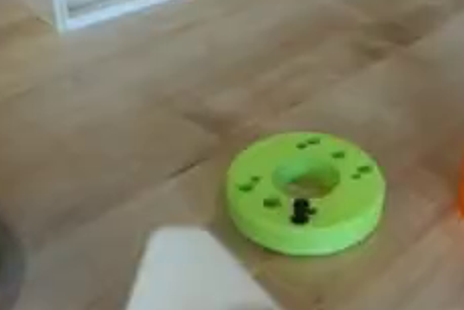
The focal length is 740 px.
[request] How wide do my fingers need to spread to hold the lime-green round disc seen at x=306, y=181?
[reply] About 8.7 centimetres, judging by the image.
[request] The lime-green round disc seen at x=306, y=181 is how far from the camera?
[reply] 43.0 centimetres.
